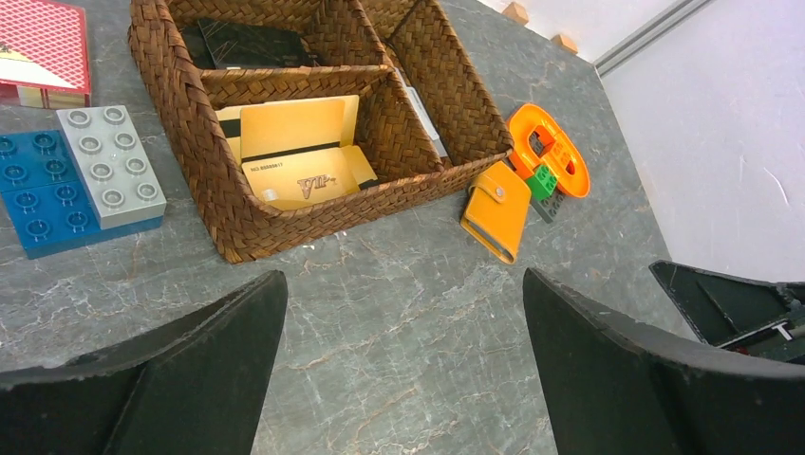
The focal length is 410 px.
Q1. Answer false or true: in the wrist camera view, the gripper is to the right of the blue brick at (x=34, y=155).
A1. True.

Q2. Tapping the small green brick at (x=540, y=182) on its left side as the camera sees it: will that move the small green brick at (x=540, y=182) away from the blue brick at (x=34, y=155)?
A2. Yes.

Q3. To close the horizontal gap between the small green brick at (x=540, y=182) and the gripper by moving only the small green brick at (x=540, y=182), should it be shifted right or left?
A3. Left.

Q4. Were both items moved onto the same ray from the camera without changing their distances, which would be the occluded one, the small green brick at (x=540, y=182) or the blue brick at (x=34, y=155)?
A4. The small green brick.

